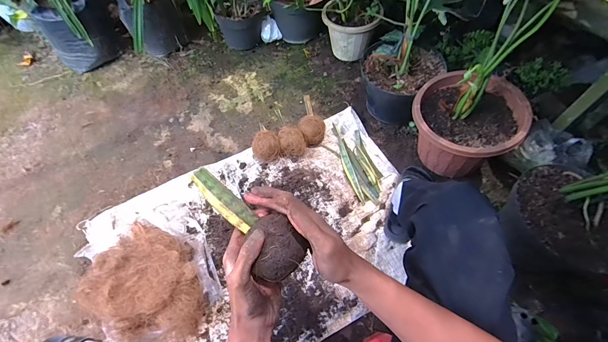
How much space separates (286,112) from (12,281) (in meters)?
0.97

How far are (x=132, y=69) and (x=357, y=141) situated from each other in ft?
3.35

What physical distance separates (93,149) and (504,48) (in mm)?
1314

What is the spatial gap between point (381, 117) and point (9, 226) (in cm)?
126.7

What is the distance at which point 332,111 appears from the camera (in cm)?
113.7

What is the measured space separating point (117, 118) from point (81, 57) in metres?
0.35

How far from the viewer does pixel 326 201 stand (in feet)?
3.07

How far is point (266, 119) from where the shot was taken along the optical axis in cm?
112.2

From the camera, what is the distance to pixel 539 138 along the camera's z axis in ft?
2.86

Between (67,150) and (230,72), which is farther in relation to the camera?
(230,72)

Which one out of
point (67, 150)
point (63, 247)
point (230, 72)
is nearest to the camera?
point (63, 247)

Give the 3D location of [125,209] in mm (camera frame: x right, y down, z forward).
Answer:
(-565, 121, 934)

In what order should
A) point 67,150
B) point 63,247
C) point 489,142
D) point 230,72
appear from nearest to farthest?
point 489,142
point 63,247
point 67,150
point 230,72

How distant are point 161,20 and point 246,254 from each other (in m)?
1.25

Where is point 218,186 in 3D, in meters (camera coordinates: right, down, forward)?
(-0.108, 0.019, 0.372)

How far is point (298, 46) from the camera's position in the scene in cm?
136.5

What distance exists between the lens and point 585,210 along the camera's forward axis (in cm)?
70.3

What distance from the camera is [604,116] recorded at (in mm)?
993

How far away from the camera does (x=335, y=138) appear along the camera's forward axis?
41.89 inches

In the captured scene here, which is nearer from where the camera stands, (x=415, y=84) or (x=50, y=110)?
(x=415, y=84)

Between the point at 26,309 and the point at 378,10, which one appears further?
the point at 378,10

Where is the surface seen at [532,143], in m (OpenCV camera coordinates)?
(0.673, -0.080, 0.867)

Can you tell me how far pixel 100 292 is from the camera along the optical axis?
27.74 inches
